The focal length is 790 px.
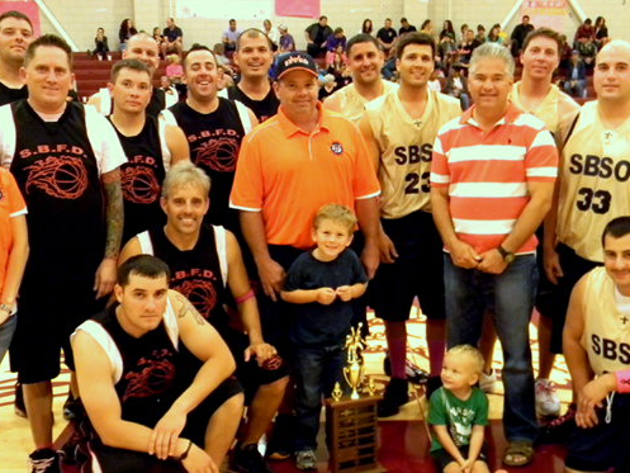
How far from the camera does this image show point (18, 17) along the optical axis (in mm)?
4184

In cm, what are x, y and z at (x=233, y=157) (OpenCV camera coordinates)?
(-42, -41, 416)

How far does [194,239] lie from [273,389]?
795 millimetres

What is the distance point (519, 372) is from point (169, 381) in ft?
5.35

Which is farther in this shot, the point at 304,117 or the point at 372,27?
the point at 372,27

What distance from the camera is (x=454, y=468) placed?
11.5 feet

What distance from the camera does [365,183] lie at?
390 centimetres

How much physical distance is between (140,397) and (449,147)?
1.82 metres

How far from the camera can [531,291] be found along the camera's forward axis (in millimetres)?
3722

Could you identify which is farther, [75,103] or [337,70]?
[337,70]

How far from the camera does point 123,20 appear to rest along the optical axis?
19748 millimetres

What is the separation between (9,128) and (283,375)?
1.64 metres

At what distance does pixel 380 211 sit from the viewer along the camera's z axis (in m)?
4.25

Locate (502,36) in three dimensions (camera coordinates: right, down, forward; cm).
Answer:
(459, -490, 1907)

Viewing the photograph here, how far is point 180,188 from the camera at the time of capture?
11.7ft

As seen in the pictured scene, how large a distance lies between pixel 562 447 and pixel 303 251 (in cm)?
164

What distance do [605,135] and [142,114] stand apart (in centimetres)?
223

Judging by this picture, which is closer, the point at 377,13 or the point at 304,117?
the point at 304,117

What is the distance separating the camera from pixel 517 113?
12.1ft

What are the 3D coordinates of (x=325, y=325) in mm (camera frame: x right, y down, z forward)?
(49, 421, 3736)

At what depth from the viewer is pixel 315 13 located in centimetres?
2040

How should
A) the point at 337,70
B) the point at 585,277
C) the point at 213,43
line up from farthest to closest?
the point at 213,43, the point at 337,70, the point at 585,277

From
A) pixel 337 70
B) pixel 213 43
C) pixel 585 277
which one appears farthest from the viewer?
pixel 213 43
